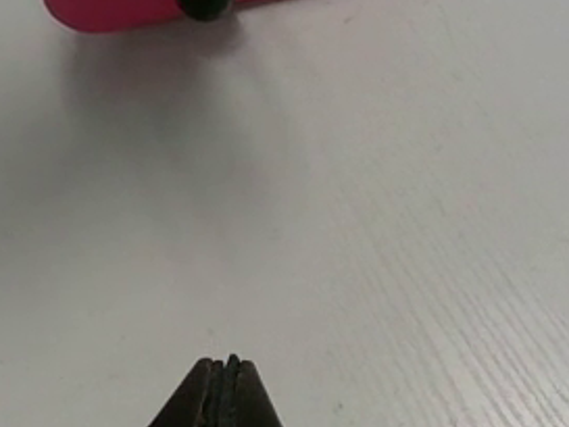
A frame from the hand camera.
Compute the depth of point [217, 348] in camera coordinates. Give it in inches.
approx. 14.4 in
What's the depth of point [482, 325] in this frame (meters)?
approx. 0.339 m
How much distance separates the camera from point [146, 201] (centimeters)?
approx. 41.5 cm
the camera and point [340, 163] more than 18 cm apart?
yes
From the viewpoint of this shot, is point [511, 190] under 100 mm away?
no
